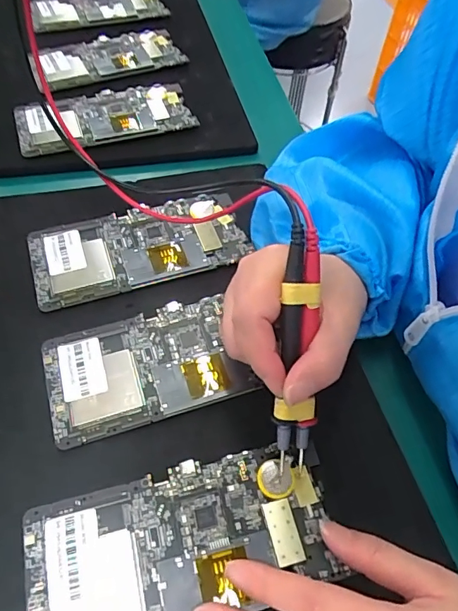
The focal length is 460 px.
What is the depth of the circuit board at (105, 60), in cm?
50.5
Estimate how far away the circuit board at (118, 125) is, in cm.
43.9
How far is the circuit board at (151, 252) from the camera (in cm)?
34.0
